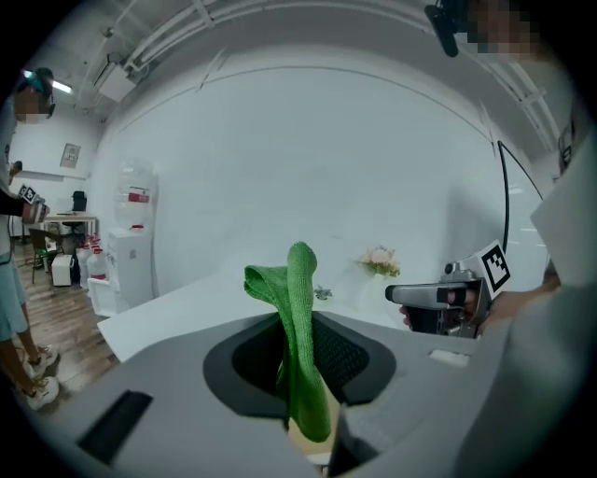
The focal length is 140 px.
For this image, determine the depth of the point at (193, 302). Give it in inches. 16.2 inches
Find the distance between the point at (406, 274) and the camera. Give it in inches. 23.9 inches
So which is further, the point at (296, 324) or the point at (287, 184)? the point at (287, 184)
